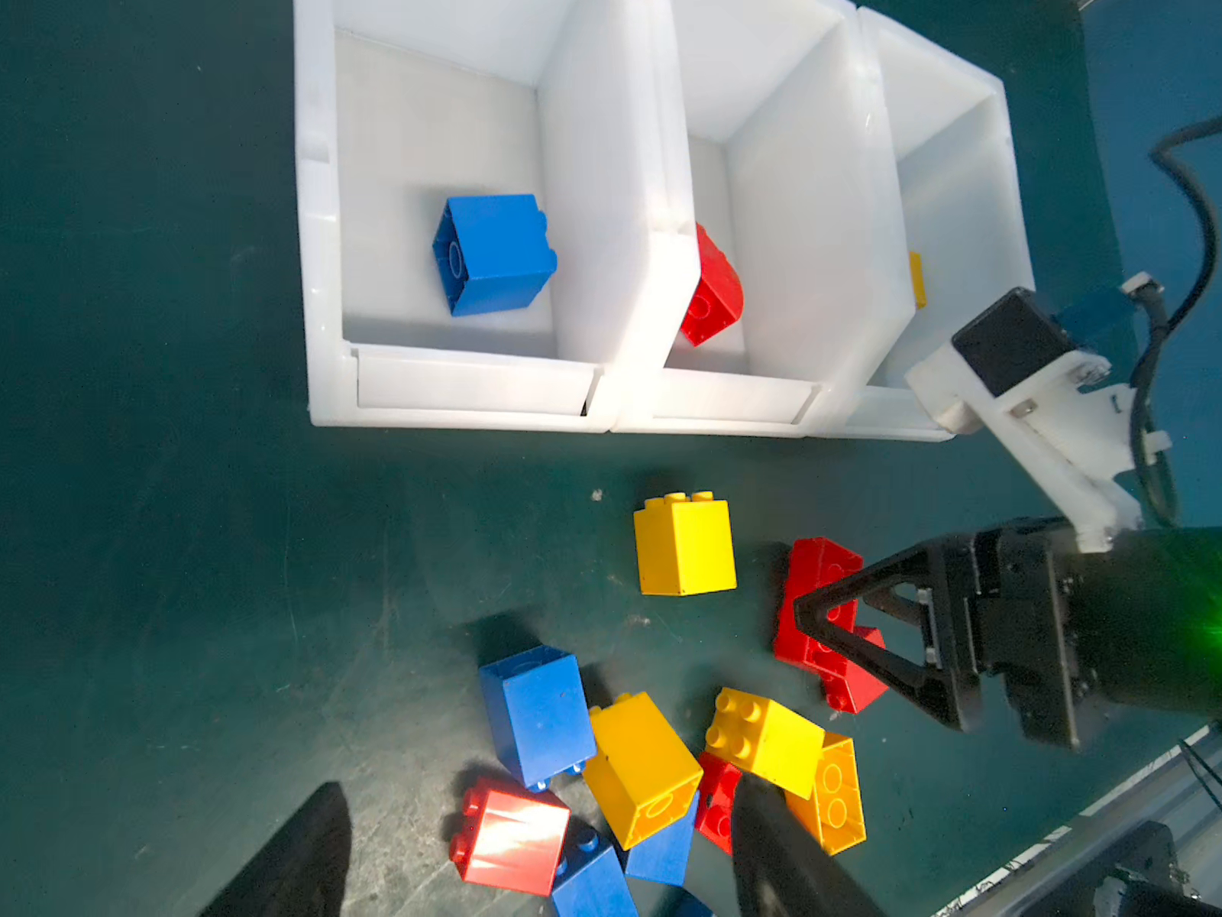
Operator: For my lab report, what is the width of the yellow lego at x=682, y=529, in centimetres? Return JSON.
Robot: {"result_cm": 4.3}
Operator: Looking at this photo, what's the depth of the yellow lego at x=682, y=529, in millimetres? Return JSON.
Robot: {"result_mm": 228}
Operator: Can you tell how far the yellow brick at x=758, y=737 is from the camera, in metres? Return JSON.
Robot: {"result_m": 0.235}
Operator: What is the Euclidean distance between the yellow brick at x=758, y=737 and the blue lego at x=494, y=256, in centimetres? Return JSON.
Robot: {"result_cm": 22.8}
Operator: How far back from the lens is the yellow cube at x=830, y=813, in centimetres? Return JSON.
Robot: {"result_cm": 25.7}
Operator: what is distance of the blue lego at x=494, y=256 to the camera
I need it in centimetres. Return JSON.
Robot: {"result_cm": 20.6}
